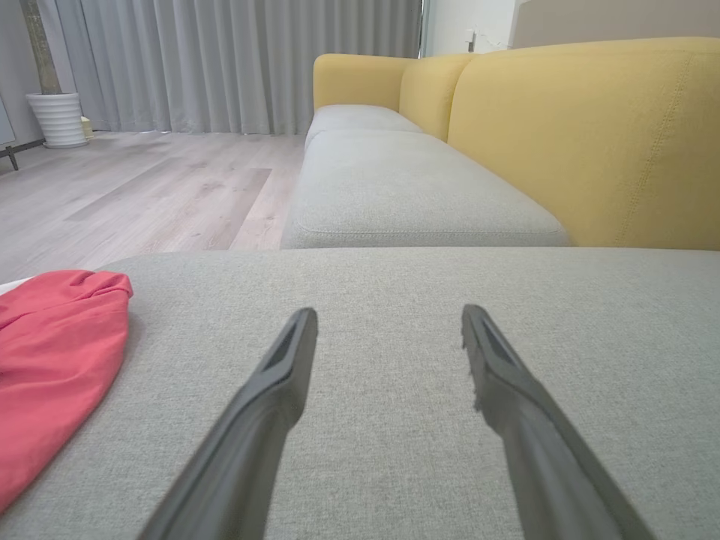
Camera-to-spot at pixel 361,22 range?
a. 3360 millimetres
b. 6623 millimetres
Answer: a
Straight-line distance, the spot at pixel 91,414 to the spot at pixel 526,229?
a. 2033 millimetres
b. 682 millimetres
c. 395 millimetres
d. 1177 millimetres
Answer: b
Do you think the spot at pixel 377,252 or the spot at pixel 526,229 is closer to the camera?
a. the spot at pixel 526,229
b. the spot at pixel 377,252
Answer: b
